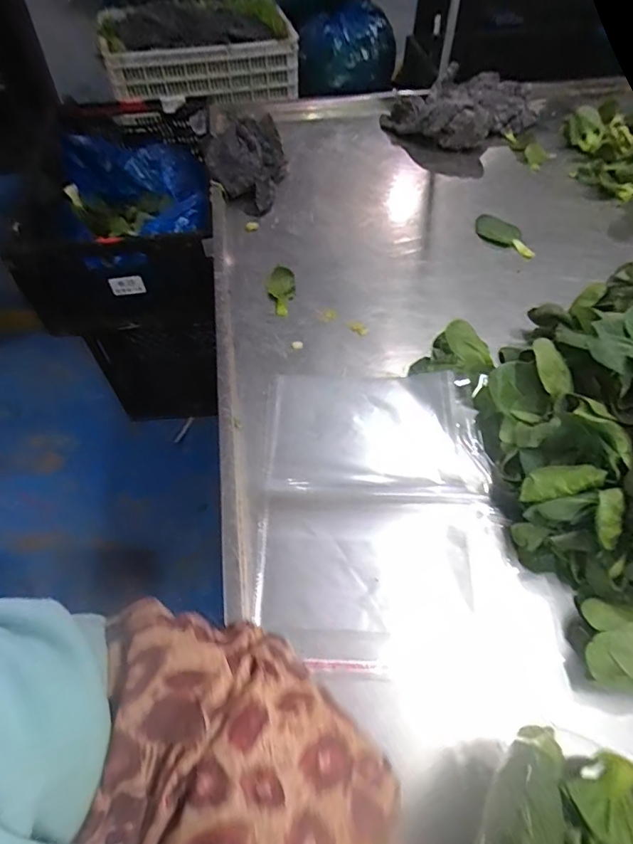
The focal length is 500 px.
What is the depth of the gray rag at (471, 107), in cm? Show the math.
Endpoints: (380, 123), (542, 104)
Actual size ≈ 36.4 cm
Size in pixels = √((542 - 380)² + (123 - 104)²) = 163 px
Depth = focal length · actual size / size in pixels = 500 · 36.4 / 163 = 111.7 cm
